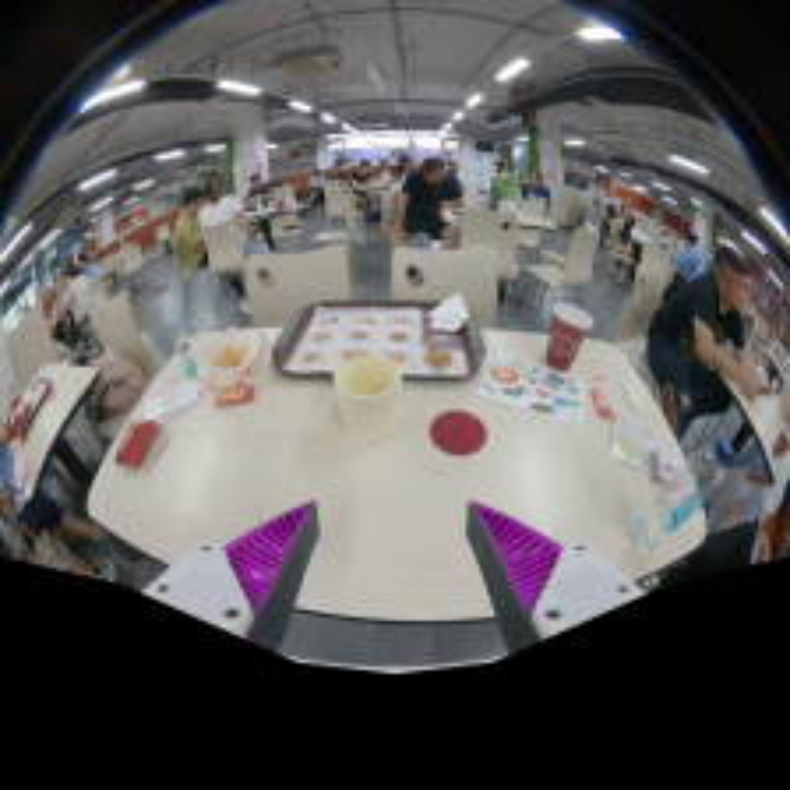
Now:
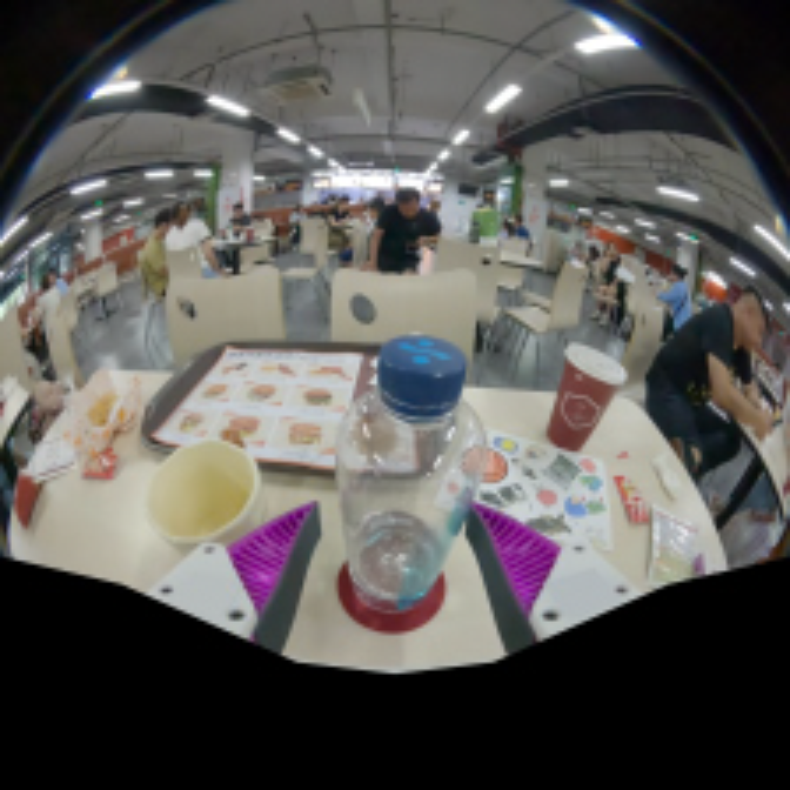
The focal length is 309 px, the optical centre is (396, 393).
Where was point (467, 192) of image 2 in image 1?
[484, 148]
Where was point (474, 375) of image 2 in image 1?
[499, 323]
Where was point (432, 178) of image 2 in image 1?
[447, 136]
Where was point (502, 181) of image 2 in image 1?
[518, 139]
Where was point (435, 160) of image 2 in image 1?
[450, 120]
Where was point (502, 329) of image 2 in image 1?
[523, 284]
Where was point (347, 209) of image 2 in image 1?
[368, 172]
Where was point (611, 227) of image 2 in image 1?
[629, 186]
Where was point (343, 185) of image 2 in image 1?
[358, 145]
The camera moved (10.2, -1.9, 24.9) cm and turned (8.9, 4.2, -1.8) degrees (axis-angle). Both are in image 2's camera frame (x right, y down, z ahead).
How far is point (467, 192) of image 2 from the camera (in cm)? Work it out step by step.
Same point in image 1: (484, 148)
Lens distortion: too large to triangulate
Depth ≈ 585.8 cm
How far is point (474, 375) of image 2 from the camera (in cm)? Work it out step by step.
Same point in image 1: (499, 323)
Lens distortion: small
Without the rotation = (499, 323) rotated by (-8.9, -4.2, 1.8) degrees = (474, 376)
Shift in y = 376 − 375 = 1 px, too small to triangulate
Depth ≈ 220.1 cm
